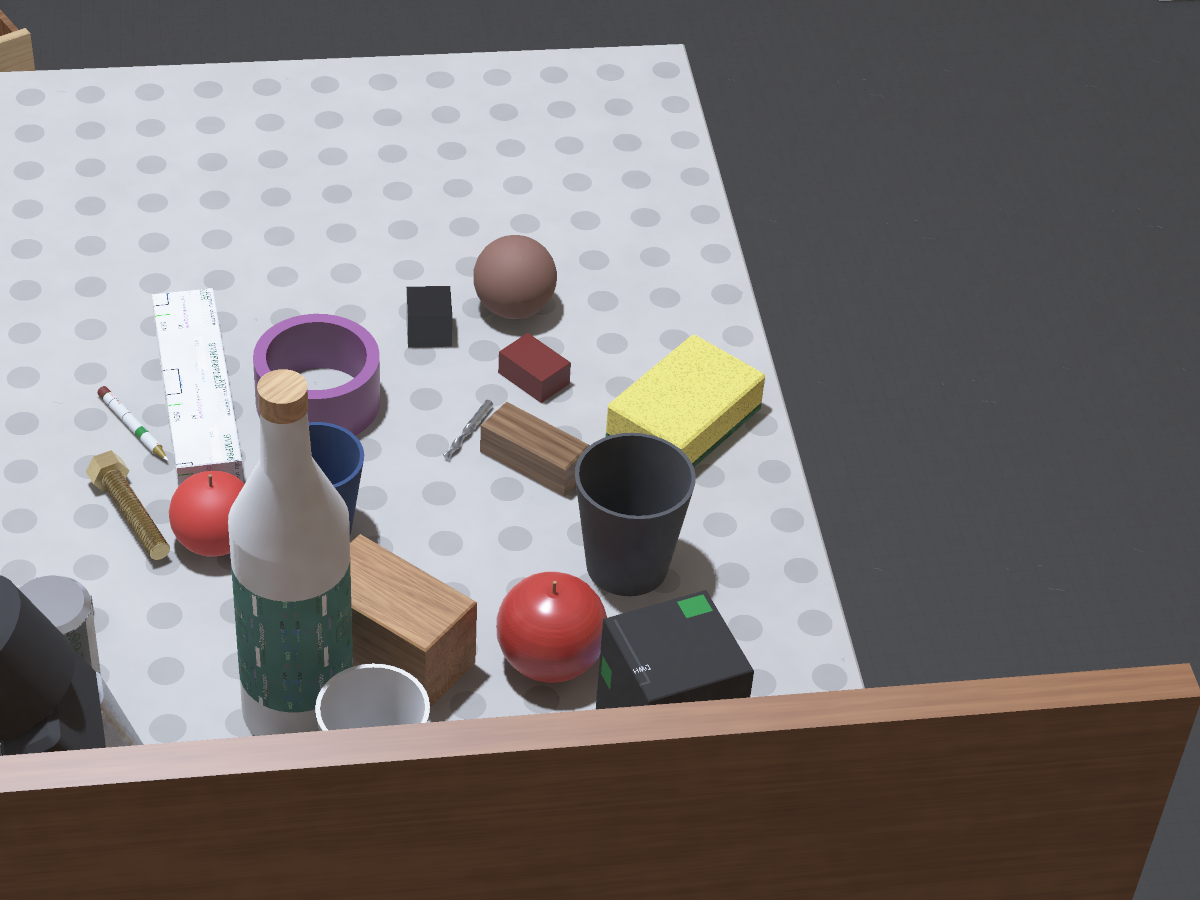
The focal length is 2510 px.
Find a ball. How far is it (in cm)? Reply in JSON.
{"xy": [515, 277], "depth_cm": 196.4}
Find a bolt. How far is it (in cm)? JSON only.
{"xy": [115, 482], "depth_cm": 183.4}
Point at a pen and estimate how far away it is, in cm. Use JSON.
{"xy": [131, 421], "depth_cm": 189.4}
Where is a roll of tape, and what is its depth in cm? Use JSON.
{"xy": [329, 352], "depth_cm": 194.7}
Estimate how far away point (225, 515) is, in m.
1.775
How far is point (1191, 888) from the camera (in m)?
2.634
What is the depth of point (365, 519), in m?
1.846
